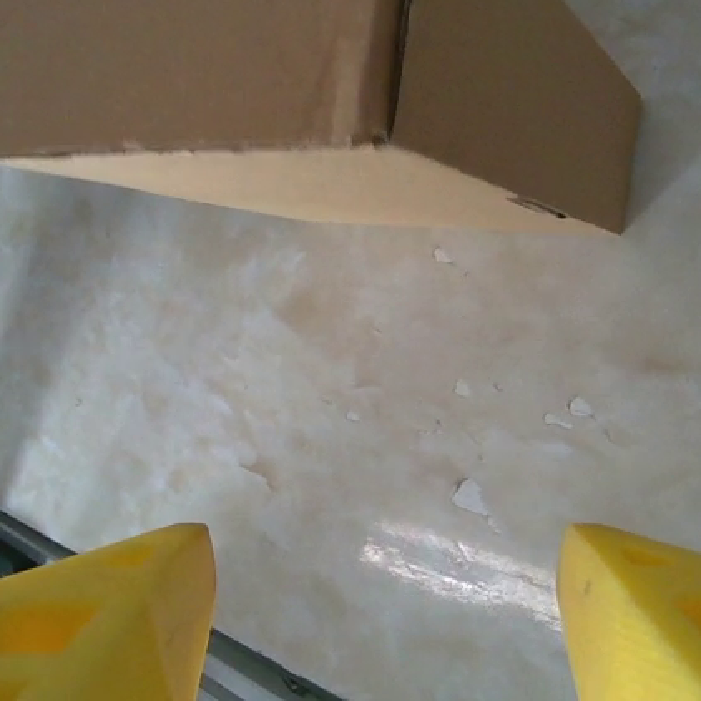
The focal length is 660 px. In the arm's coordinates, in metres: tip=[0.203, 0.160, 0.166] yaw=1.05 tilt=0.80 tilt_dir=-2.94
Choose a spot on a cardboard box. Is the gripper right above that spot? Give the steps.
Cardboard box: at (328, 62)
Spot straight below the gripper: (642, 457)
Gap right in the image ≈ -0.014 m
Gap up in the image ≈ 0.080 m
Image right, in the arm's axes = (cos(yaw), sin(yaw)) = (cos(1.05), sin(1.05)) = (0.498, 0.867)
Image up, in the arm's axes = (-sin(yaw), cos(yaw)) = (-0.867, 0.498)
Move = gap right × image right + gap up × image up = -0.014 × (0.498, 0.867) + 0.080 × (-0.867, 0.498) = (-0.076, 0.028) m
New position = tip + move = (0.203, 0.160) + (-0.076, 0.028) = (0.127, 0.188) m
Length of the move = √((-0.076)² + 0.028²) = 0.081 m
Lined up (within 0.02 m)? 0.081 ≥ 0.02, so no
